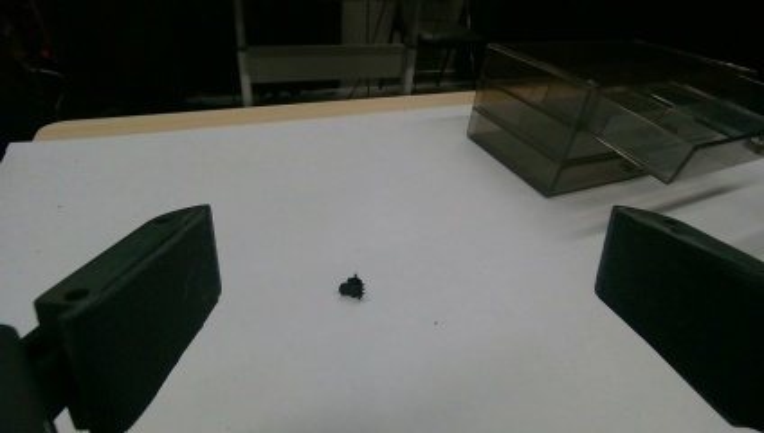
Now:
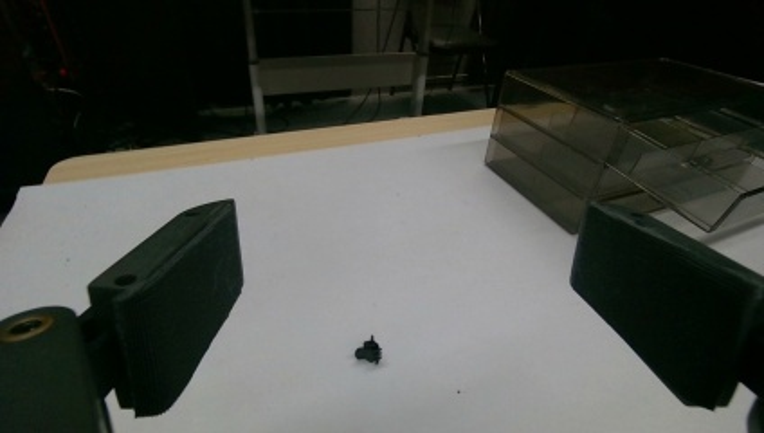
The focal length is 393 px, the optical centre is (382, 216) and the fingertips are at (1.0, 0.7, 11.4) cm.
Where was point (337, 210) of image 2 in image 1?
[324, 171]
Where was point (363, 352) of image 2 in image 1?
[346, 287]
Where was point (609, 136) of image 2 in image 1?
[581, 100]
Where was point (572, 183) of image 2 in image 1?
[547, 148]
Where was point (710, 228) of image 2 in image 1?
[669, 180]
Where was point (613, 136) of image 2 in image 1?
[584, 100]
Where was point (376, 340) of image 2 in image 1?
[359, 277]
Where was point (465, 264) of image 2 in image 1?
[446, 220]
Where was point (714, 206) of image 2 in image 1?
[670, 156]
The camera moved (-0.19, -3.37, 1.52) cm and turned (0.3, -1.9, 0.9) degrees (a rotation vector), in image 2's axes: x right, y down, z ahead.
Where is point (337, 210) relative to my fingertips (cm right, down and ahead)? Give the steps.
In image 1: (324, 171)
Lens distortion: small
With the camera's turn undone = (324, 171) rotated by (-0.3, 1.9, -0.9) degrees = (337, 174)
Disparity in y = 174 - 210 = -36 px
Pixels from centre = 174 - 216 = -42 px
Depth = (focal length · move down - pixels from centre · move ahead) / disparity = (393 · (-3.37) - (-42) · 1.52) / (-36) = (-1324.41 - (-63.84)) / (-36) = -1260.57 / (-36) = 35.0 cm
Right of the camera = (x - centre x) · depth / focal length = (337 - 382) · 35.0 / 393 = -4.0 cm
Down from the camera = (y - centre y) · depth / focal length = (210 - 216) · 35.0 / 393 = -0.5 cm
Offset = (right, down, depth) - fingertips = (-4.0, -0.5, 35.0) - (1.0, 0.7, 11.4) = (-5.0, -1.2, 23.6) cm
Between the fingers? no
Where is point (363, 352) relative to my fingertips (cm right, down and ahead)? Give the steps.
In image 1: (346, 287)
Lens distortion: small
With the camera's turn undone = (346, 287) rotated by (-0.3, 1.9, -0.9) degrees = (360, 289)
Disparity in y = 289 - 352 = -63 px
Pixels from centre = 289 - 216 = 73 px
Depth = (focal length · move down - pixels from centre · move ahead) / disparity = (393 · (-3.37) - 73 · 1.52) / (-63) = (-1324.41 - 110.96) / (-63) = -1435.37 / (-63) = 22.8 cm
Right of the camera = (x - centre x) · depth / focal length = (363 - 382) · 22.8 / 393 = -1.1 cm
Down from the camera = (y - centre y) · depth / focal length = (352 - 216) · 22.8 / 393 = 7.9 cm
Offset = (right, down, depth) - fingertips = (-1.1, 7.9, 22.8) - (1.0, 0.7, 11.4) = (-2.1, 7.2, 11.4) cm
Between the fingers? no
